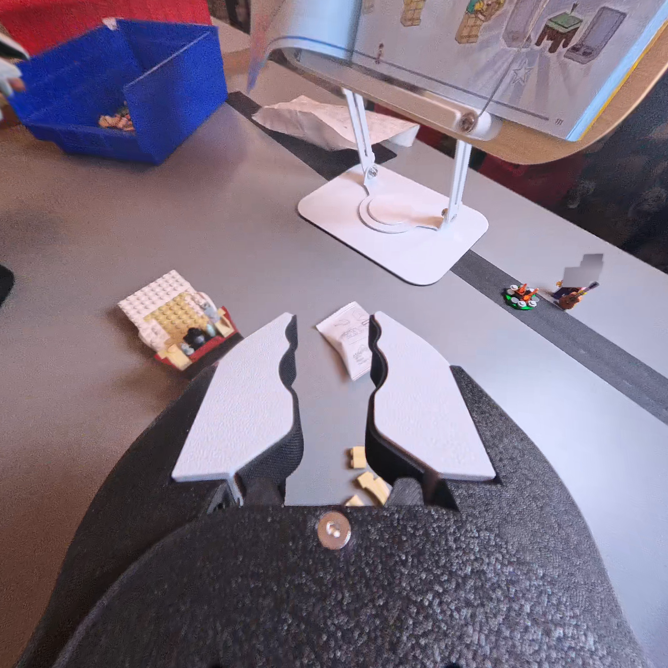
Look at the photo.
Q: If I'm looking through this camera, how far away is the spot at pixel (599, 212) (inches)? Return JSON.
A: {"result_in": 59.2}
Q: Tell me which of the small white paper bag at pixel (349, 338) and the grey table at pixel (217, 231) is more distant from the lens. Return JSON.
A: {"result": "grey table"}
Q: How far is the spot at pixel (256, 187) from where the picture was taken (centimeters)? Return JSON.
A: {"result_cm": 42.4}
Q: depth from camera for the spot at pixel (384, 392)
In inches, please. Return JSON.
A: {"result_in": 3.3}
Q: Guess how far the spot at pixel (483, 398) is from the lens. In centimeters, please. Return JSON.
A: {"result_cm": 8.1}
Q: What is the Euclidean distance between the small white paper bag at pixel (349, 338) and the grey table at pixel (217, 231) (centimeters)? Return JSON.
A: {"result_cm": 24.3}
